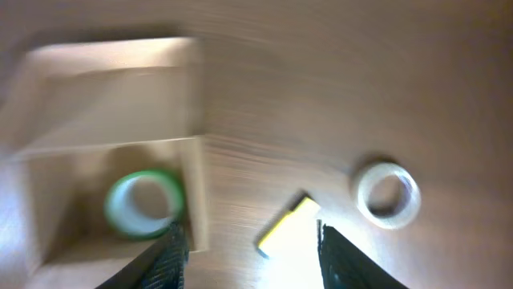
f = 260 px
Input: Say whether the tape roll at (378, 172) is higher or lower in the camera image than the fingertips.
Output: Higher.
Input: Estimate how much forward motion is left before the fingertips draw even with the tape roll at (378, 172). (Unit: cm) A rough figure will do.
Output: 29 cm.
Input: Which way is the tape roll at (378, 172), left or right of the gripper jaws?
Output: Right.
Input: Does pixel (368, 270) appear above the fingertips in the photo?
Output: No.
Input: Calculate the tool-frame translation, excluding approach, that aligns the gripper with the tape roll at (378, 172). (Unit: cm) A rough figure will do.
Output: Right by 20 cm and down by 14 cm.
